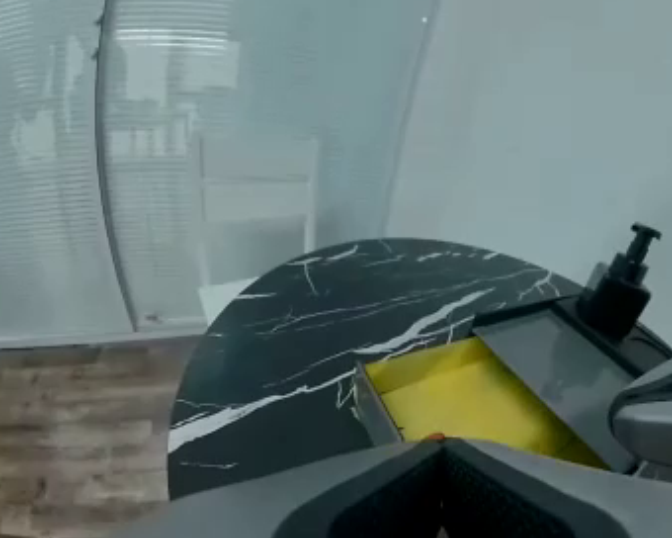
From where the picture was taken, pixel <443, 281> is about 48 centimetres away.
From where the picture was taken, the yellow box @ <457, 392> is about 27 centimetres away.
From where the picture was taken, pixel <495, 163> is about 92 centimetres away.
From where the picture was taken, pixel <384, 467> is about 8 centimetres away.
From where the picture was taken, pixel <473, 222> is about 104 centimetres away.
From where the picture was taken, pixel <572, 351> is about 25 centimetres away.
